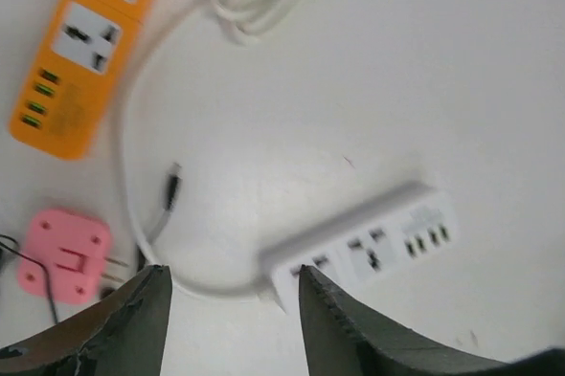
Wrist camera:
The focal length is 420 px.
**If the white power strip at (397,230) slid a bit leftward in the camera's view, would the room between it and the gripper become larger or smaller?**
smaller

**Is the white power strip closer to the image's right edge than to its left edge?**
yes

